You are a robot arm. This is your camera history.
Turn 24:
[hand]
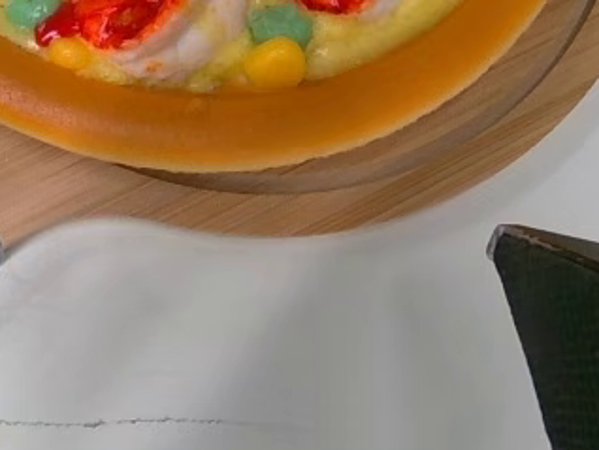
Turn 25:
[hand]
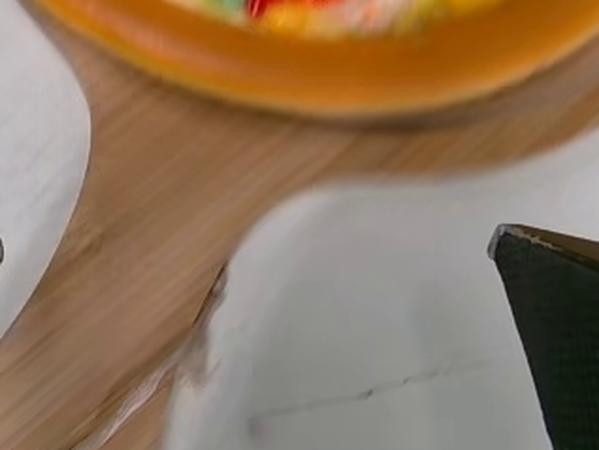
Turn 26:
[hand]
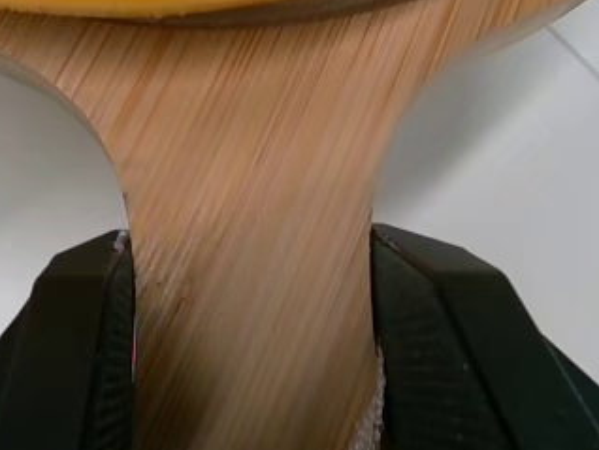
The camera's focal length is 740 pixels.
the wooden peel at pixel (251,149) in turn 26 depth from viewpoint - 96 millimeters
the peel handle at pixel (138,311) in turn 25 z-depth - 144 millimeters
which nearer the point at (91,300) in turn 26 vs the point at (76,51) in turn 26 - the point at (91,300) in turn 26
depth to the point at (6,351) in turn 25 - 141 millimeters
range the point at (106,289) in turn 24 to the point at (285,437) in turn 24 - 50 millimeters
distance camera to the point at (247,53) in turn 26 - 99 millimeters
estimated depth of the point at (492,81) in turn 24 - 169 millimeters
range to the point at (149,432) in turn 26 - 87 millimeters
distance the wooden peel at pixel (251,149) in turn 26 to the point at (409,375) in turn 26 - 34 millimeters
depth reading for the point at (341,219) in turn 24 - 162 millimeters
